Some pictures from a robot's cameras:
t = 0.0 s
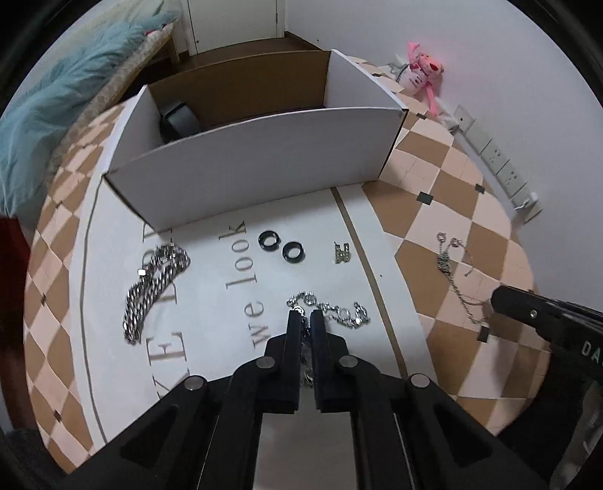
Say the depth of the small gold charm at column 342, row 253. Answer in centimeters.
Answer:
about 14.8 centimeters
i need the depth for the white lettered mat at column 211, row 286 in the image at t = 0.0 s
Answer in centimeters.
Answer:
about 13.7 centimeters
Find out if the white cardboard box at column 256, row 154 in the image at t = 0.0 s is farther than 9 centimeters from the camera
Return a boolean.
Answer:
true
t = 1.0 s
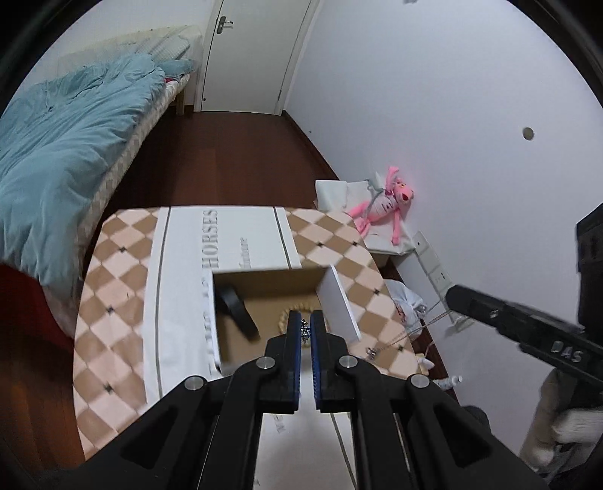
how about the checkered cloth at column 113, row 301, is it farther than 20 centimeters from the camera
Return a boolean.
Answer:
true
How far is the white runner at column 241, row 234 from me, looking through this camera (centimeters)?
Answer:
about 42.9 centimeters
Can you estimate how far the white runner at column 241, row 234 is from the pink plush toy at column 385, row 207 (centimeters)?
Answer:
about 70.4 centimeters
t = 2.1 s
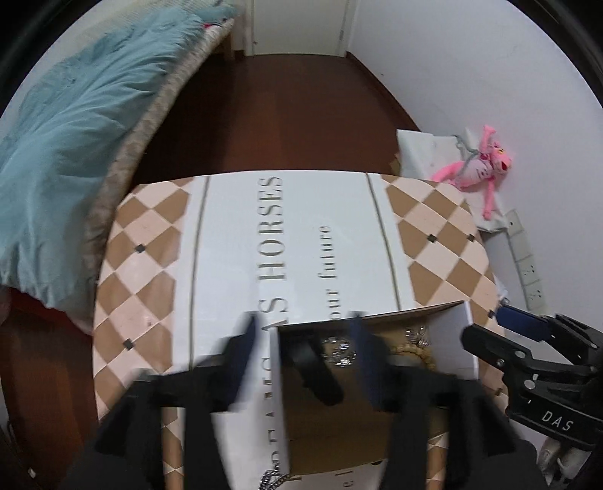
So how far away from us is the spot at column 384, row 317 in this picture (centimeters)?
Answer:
about 17.7 centimeters
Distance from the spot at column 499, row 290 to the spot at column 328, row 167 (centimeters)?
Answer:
about 81.5 centimeters
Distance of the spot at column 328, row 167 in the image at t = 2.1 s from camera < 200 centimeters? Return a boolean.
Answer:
true
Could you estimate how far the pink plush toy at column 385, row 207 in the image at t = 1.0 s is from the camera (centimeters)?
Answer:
about 93.0 centimeters
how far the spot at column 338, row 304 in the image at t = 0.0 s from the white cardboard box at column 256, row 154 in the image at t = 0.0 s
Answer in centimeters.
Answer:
about 9.8 centimeters
